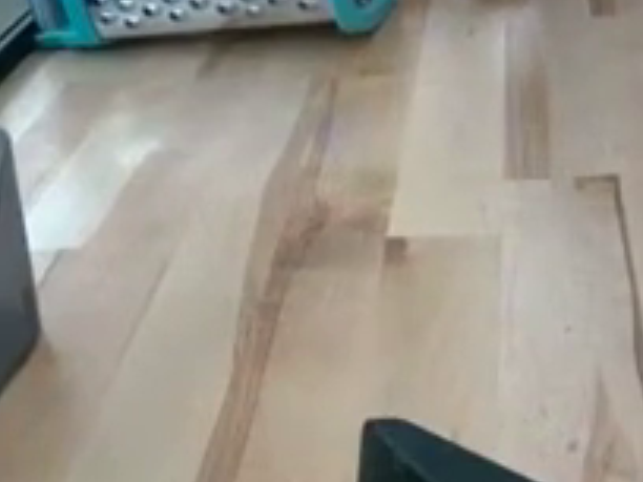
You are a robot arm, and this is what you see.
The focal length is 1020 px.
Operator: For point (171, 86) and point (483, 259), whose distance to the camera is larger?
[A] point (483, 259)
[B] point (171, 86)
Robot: B
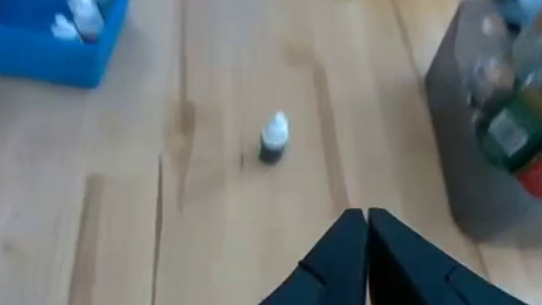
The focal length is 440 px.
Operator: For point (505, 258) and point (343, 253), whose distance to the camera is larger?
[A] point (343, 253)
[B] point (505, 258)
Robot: B
